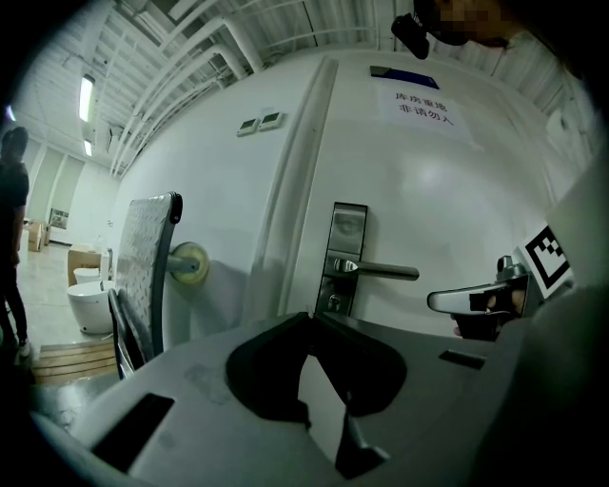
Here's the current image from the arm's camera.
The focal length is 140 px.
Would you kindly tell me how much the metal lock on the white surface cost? I'm sorry, but the photo can't show what the lock cost.
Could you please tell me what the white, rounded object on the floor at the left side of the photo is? A toilet
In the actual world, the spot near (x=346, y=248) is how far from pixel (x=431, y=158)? around 31.4cm
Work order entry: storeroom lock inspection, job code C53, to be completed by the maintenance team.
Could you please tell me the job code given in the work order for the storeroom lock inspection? The job code given is C53.
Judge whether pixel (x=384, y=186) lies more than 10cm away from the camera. yes
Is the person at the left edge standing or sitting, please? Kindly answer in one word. Standing
